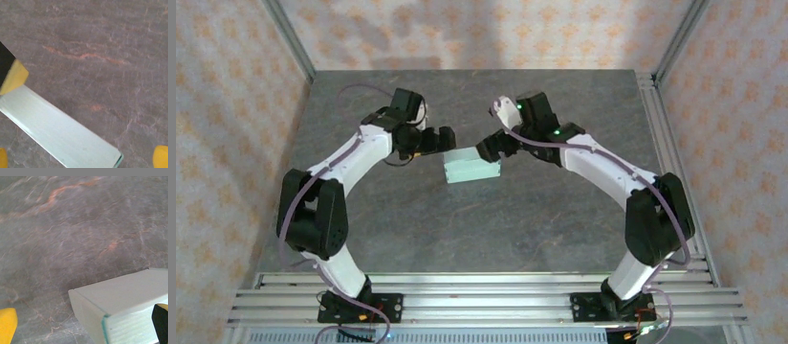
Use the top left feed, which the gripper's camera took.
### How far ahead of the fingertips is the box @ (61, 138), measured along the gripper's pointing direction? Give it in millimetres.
52

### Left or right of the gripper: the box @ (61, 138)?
left

